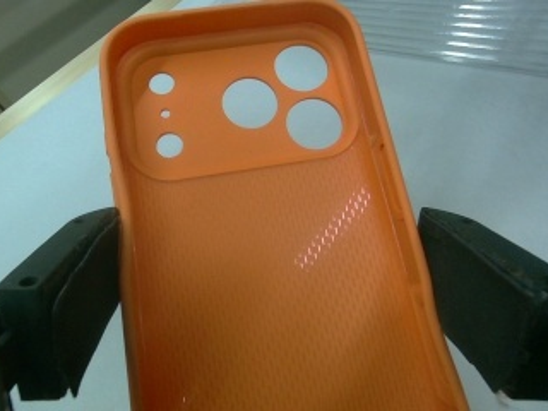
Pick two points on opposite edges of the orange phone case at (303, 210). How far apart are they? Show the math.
Real size ≈ 6.7 cm
Edge pixels: (123, 227), (406, 201)
Apparent size = √((406 − 123)² + (227 − 201)²) = 284 px
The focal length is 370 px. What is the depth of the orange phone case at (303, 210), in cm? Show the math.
Depth = focal length × real size ÷ apparent size = 370 × 6.7 ÷ 284 = 8.7 cm
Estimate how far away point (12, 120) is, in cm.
39.2
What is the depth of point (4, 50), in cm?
123.9
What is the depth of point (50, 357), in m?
0.06
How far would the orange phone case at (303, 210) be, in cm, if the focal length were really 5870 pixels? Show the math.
Depth = focal length × real size ÷ apparent size = 5870 × 6.7 ÷ 284 = 138.5 cm
